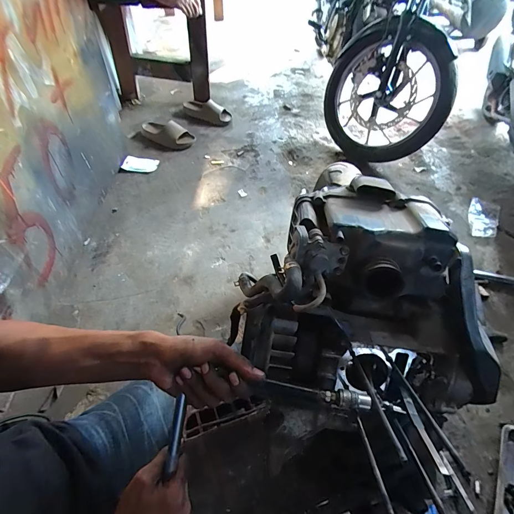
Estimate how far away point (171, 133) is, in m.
1.52
